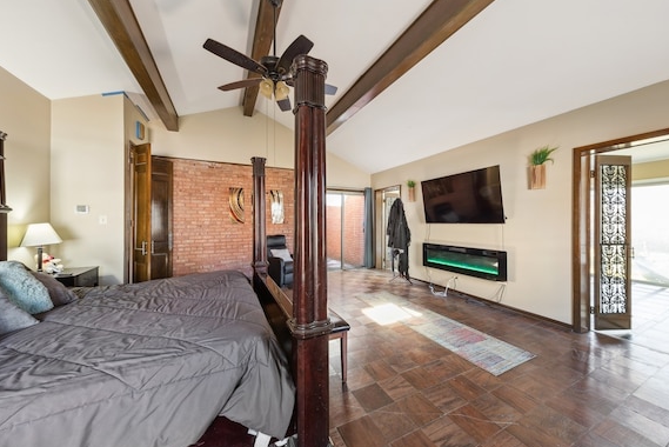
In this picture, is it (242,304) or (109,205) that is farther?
(109,205)

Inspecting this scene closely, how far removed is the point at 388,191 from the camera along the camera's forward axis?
247 inches

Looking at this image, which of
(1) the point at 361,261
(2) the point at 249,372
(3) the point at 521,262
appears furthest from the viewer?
(1) the point at 361,261

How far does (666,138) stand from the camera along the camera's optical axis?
2.45 m

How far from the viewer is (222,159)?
206 inches

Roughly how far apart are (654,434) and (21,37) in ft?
17.8

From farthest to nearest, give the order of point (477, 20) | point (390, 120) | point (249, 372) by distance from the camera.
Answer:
1. point (390, 120)
2. point (477, 20)
3. point (249, 372)

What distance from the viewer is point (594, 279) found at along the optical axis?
10.1 ft

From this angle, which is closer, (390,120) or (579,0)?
(579,0)

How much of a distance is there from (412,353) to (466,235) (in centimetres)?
251

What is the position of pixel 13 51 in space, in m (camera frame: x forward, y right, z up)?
(2.44, -2.89, 1.55)

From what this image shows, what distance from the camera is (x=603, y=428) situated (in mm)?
1598

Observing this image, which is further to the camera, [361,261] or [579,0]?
[361,261]

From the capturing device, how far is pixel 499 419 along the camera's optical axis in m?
1.69

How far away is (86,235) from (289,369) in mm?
3575

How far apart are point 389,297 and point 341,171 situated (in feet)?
10.9

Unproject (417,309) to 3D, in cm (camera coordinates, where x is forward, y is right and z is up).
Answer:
(366, 116, -119)

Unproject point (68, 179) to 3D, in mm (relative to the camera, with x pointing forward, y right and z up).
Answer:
(3336, -3283, 544)

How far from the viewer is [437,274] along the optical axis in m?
4.83

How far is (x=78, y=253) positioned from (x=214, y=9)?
3.31 metres

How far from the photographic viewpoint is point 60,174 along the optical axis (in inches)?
130

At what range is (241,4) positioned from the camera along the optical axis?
2502mm

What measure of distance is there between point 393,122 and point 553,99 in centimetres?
201
